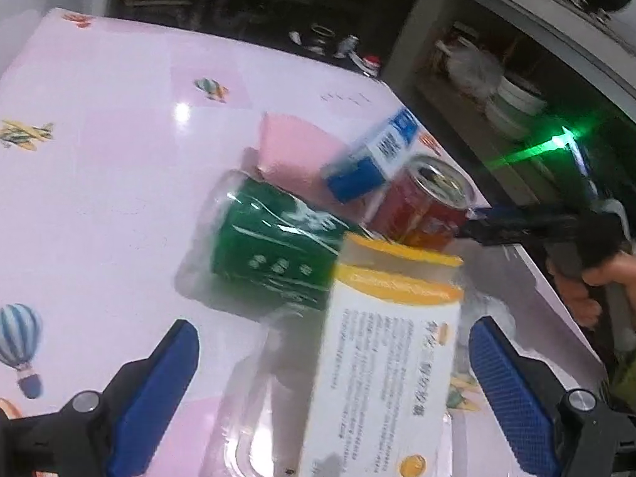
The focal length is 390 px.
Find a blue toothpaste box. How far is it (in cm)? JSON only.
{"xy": [374, 153], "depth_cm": 28.7}
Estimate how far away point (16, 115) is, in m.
0.27
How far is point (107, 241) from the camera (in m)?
0.24
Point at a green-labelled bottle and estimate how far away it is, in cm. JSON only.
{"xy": [271, 244], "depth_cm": 22.6}
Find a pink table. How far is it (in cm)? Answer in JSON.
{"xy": [83, 213], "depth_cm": 24.2}
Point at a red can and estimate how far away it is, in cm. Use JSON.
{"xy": [421, 200], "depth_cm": 26.7}
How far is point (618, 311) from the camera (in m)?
0.27
